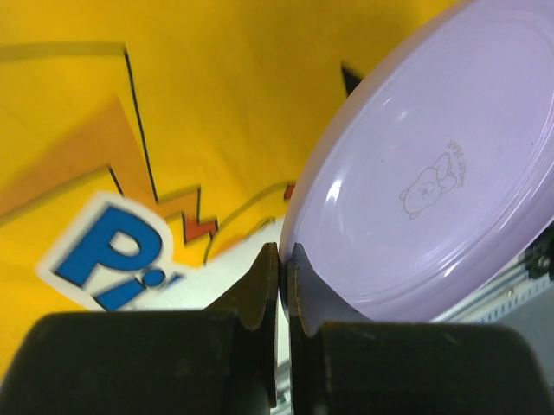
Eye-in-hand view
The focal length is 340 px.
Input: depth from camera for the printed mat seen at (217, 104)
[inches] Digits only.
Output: 7.9
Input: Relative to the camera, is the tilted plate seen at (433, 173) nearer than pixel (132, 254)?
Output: Yes.
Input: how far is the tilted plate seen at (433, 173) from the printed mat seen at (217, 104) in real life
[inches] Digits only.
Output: 5.0
